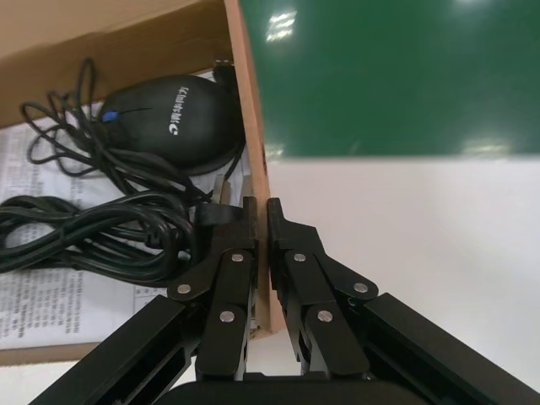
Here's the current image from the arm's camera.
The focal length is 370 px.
What's the camera depth reading for the surface at [430, 218], in centimetres? No need to be exact. Leave out the unit. -> 27
Depth reading at the surface at [187, 300], in centimetres? No need to be exact. Leave out the unit. -> 9
Can you tell how far the surface at [305, 277] is from the camera, in centimetres? No need to be exact. Leave out the unit. -> 10
In this picture, how far from the camera is the surface at [179, 302], in centimetres? No need to be exact. Leave out the unit. -> 9
What's the z-distance of the surface at [462, 319] from the camera, in centimetres? No need to be exact. Leave out the unit. -> 24
the depth at the surface at [297, 290], in centimetres? No need to be exact. Leave out the unit. -> 10
